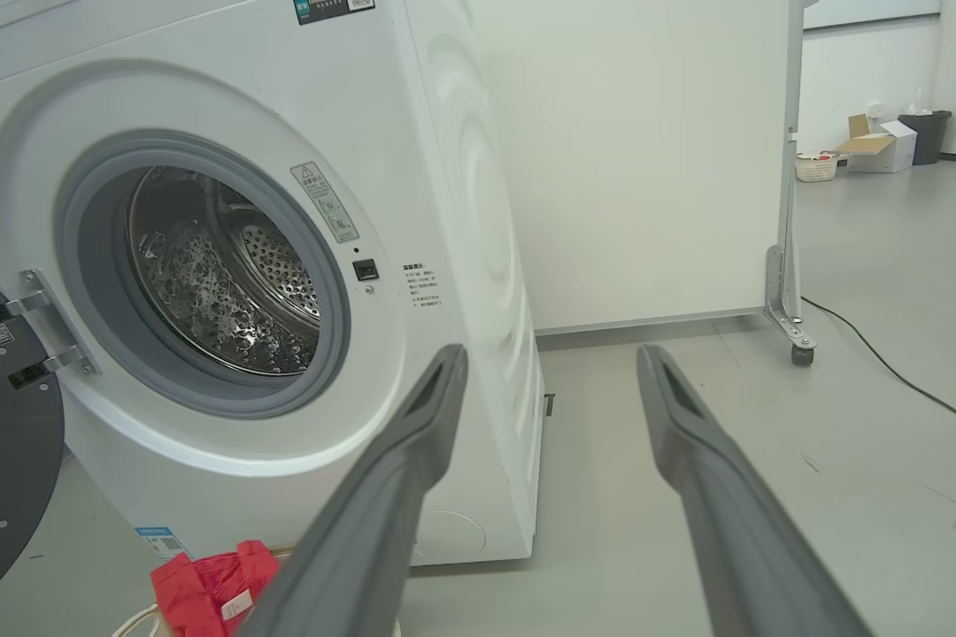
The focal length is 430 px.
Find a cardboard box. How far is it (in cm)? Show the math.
Position in the image: (879, 151)
Edges: (847, 141), (912, 151)
Span in the image = √((912 - 847)² + (151 - 141)²) = 66 px
True span ≈ 38.8 cm
Depth = focal length × true span / span in the image = 430 × 38.8 / 66 = 252.8 cm
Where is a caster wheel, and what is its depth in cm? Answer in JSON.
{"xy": [801, 355], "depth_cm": 90.7}
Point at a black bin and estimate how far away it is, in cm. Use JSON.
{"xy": [930, 122], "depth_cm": 256.3}
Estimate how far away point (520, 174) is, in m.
0.95
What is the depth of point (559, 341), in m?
1.21
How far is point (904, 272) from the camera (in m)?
1.25
